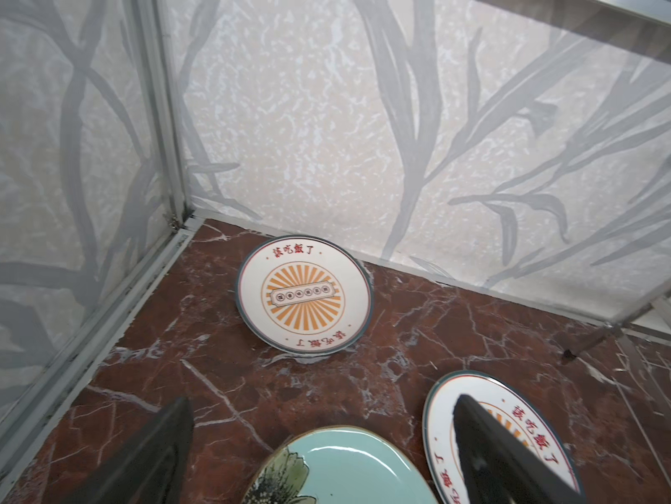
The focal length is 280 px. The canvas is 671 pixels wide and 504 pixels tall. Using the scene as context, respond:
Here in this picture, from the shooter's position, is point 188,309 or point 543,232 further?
point 543,232

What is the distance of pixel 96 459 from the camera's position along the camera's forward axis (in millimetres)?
248

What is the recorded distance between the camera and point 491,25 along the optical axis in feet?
1.042

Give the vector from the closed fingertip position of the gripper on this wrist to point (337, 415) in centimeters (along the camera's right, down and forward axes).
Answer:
(0.5, 12.4, 22.7)

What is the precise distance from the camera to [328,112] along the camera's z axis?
0.393 metres

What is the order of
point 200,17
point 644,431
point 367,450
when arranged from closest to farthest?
point 367,450
point 200,17
point 644,431

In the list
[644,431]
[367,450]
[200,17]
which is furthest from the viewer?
[644,431]

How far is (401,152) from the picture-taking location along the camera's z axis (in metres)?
0.418

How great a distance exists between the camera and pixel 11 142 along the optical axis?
0.238 m

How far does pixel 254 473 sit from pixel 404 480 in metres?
0.146

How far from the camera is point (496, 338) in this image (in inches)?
18.04

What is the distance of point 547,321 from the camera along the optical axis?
0.512m

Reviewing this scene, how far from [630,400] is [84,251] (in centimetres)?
79.1

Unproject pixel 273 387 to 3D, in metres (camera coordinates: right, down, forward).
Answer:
(-0.073, 0.146, 0.326)

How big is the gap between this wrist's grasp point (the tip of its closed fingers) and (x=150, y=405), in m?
0.283

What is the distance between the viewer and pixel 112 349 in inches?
12.21

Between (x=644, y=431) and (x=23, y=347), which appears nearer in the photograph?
(x=23, y=347)

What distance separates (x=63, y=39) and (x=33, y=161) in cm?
11.3

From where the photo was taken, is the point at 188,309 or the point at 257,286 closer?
the point at 188,309

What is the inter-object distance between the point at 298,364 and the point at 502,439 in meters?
0.309

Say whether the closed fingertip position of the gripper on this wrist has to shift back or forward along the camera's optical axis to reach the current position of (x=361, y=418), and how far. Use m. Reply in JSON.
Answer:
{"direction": "forward", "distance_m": 0.231}

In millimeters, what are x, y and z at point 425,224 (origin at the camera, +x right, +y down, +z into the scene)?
(155, -44, 492)

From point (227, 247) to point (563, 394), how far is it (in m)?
0.541

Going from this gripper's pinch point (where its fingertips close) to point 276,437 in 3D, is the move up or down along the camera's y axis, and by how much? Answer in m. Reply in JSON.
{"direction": "down", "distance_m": 0.131}

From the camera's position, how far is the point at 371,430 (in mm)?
322

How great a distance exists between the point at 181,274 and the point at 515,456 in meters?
0.423

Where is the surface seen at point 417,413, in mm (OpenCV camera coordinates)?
(99, 184, 347)
